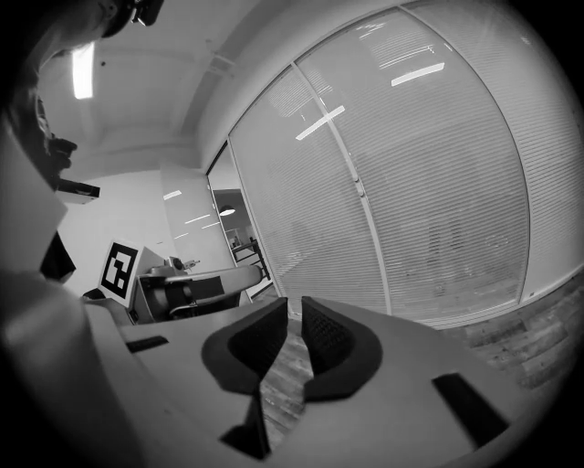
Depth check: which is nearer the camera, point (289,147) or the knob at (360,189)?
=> the knob at (360,189)
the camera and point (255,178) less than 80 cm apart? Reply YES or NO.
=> NO
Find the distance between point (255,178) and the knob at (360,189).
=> 99 cm
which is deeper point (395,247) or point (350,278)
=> point (350,278)
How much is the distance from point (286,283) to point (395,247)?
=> 110 cm
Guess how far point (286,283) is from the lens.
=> 144 cm
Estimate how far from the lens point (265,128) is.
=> 109 cm
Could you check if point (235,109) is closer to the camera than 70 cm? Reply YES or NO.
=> NO
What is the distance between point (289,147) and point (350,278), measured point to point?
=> 115 cm
